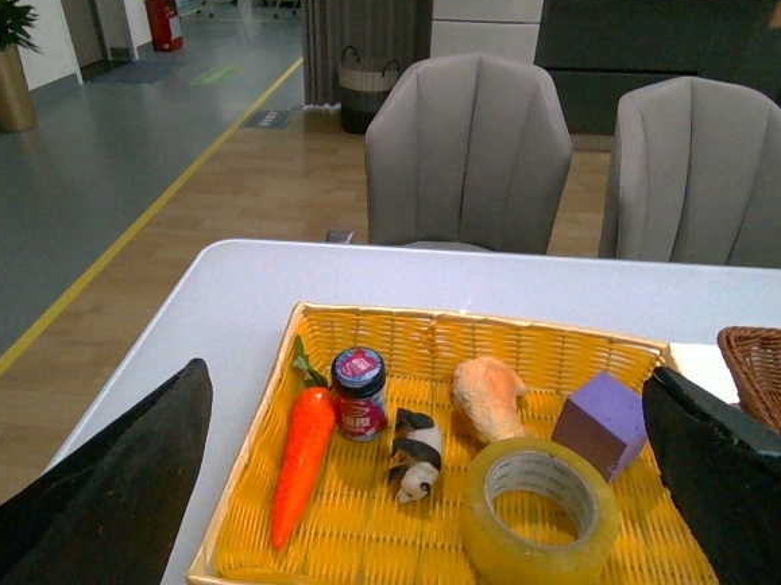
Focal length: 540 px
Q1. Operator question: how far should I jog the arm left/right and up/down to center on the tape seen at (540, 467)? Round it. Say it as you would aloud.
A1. twelve centimetres to the right / twenty-eight centimetres down

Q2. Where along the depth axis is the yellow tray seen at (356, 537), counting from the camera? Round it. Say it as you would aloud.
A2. forty-one centimetres

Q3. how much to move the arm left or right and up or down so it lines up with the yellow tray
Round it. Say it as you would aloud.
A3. two centimetres to the left / thirty-one centimetres down

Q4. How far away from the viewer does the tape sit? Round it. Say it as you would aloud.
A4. forty-two centimetres

